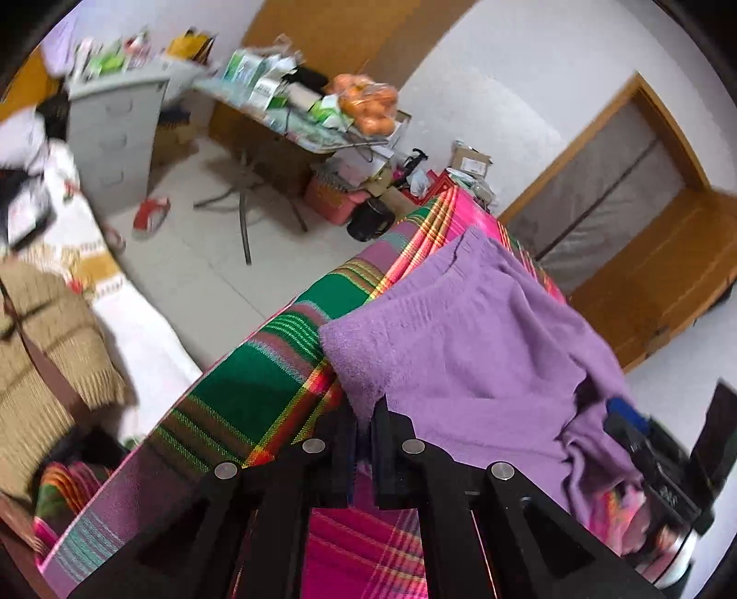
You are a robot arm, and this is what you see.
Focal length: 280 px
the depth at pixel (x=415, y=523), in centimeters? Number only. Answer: 10.7
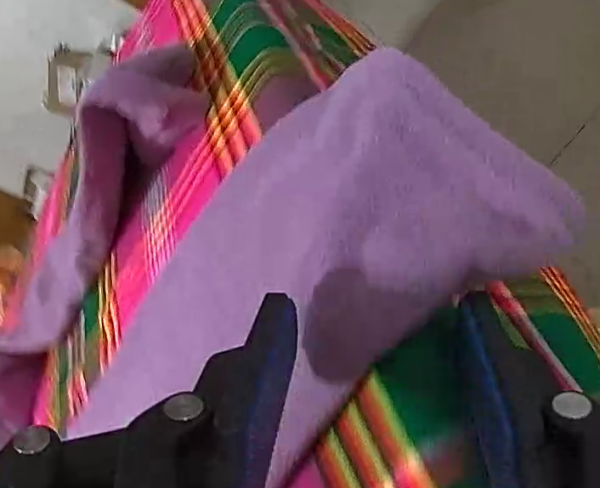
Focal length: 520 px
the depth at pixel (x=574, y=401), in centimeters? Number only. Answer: 7.5
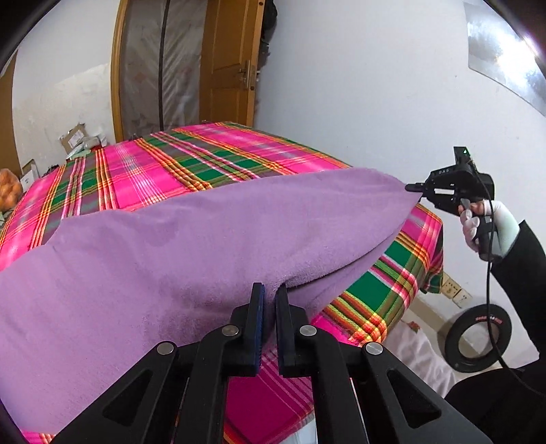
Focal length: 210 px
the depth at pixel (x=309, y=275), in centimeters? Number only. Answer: 15.6
